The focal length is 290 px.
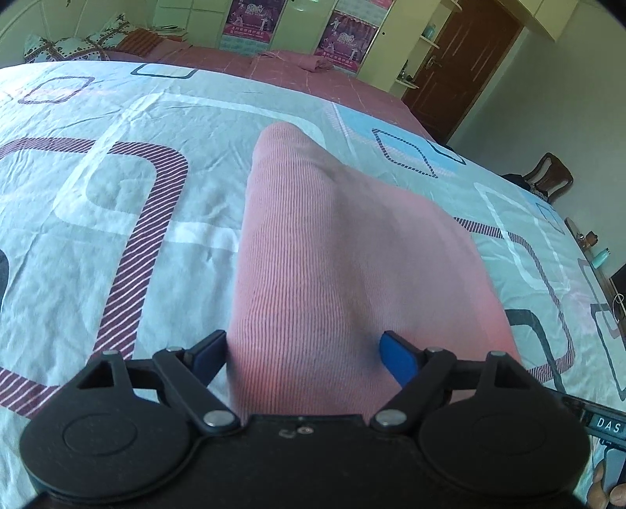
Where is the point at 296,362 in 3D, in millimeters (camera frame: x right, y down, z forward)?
(-4, 40, 116)

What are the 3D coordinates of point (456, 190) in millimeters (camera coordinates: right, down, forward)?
(245, -124, 421)

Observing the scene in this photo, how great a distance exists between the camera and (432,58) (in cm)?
218.0

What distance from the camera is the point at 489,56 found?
2050mm

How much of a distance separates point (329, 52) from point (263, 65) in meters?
0.99

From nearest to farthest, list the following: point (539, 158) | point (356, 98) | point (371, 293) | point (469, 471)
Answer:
point (469, 471)
point (371, 293)
point (356, 98)
point (539, 158)

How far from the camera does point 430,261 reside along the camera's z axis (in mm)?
219

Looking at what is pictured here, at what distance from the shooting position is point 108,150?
8.43 inches

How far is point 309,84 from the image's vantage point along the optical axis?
1.21 m

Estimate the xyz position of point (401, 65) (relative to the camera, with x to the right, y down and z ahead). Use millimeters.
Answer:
(802, -1680, 1927)

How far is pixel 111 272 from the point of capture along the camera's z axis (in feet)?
0.51

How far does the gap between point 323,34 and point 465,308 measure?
92.60 inches

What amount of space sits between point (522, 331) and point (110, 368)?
391 mm

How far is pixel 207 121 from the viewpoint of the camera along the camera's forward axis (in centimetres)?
29.2

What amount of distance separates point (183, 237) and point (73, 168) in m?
0.14

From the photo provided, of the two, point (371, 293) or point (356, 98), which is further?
point (356, 98)

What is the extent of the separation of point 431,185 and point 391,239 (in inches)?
9.48

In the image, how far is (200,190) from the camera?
226 millimetres

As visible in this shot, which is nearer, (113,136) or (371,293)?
(371,293)

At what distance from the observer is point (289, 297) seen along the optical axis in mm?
131

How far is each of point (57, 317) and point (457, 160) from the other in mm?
665

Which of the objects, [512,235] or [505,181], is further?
[505,181]

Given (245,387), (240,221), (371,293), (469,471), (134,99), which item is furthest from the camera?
(134,99)
